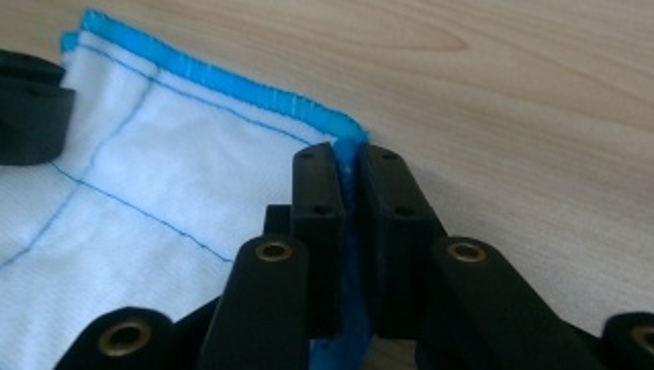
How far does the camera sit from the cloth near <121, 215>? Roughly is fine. ~10 centimeters.
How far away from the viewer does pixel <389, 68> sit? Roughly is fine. ~13 centimeters.
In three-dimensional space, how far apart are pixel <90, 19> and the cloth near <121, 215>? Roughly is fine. ~7 centimeters.
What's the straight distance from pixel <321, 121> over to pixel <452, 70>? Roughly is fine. ~5 centimeters.
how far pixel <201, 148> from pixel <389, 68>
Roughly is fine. ~6 centimeters.
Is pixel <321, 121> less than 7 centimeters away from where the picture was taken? Nope.
